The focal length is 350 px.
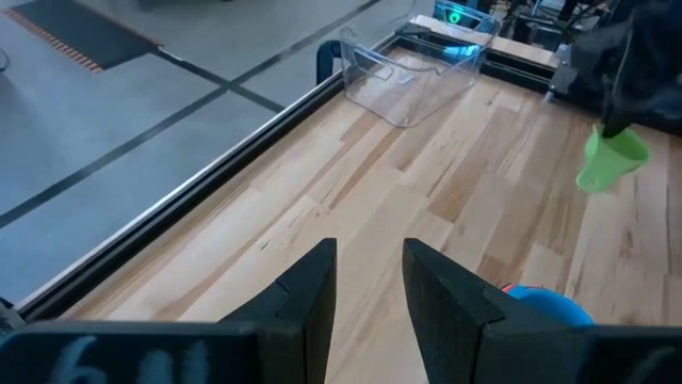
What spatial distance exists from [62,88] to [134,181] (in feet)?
3.477

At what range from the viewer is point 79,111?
1.941 meters

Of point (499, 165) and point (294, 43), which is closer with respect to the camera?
point (499, 165)

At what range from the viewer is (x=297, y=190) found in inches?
17.63

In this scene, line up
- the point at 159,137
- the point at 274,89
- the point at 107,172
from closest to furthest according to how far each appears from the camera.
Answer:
the point at 107,172, the point at 159,137, the point at 274,89

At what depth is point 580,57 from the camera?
37.6 centimetres

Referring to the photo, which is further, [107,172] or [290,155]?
[107,172]

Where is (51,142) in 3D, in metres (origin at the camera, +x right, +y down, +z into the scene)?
(-1.510, -0.272, 1.769)

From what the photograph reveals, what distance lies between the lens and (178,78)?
2208mm

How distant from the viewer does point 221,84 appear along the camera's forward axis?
2187 millimetres

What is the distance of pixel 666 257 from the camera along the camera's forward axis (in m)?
0.397

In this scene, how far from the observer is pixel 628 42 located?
0.345 meters

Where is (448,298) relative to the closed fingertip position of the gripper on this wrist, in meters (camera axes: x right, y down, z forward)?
(0.012, 0.003, -0.037)

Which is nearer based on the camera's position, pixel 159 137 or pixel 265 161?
pixel 265 161

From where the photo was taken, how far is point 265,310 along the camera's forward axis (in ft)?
0.202

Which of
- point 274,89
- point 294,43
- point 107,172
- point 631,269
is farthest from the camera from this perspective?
point 294,43

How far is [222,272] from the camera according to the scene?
367 mm

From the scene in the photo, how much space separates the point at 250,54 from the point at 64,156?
52.04 inches

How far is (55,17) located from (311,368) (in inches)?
146.92

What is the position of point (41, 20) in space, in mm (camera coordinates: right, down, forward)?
(-2320, -1336, 2630)

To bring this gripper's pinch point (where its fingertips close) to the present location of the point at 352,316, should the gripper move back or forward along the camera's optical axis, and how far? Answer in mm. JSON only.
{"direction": "forward", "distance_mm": 232}

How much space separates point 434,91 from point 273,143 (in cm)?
25.7

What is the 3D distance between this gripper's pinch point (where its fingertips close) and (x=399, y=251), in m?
0.292

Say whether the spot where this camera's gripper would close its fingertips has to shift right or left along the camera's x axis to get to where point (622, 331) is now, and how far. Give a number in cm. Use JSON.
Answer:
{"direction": "right", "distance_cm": 1.9}

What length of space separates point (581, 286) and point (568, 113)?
34.8 cm

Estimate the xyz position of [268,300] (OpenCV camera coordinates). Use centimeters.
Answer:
(-1.4, 2.0, 6.5)

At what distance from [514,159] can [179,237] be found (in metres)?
0.462
